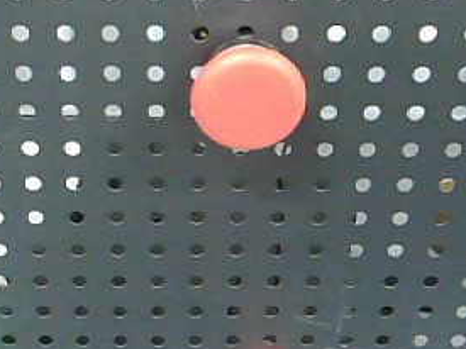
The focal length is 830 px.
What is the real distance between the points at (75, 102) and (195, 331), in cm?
11.7
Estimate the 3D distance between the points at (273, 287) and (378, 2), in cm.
12.8
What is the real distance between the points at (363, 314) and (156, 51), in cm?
14.7
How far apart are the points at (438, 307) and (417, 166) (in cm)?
7.2
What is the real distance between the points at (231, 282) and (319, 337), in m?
0.050
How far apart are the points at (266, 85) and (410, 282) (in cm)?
12.4
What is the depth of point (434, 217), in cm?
32.7
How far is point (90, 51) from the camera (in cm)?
29.7
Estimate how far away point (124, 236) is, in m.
0.330
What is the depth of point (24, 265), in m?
0.338
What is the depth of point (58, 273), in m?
0.339
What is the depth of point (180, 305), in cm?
34.6
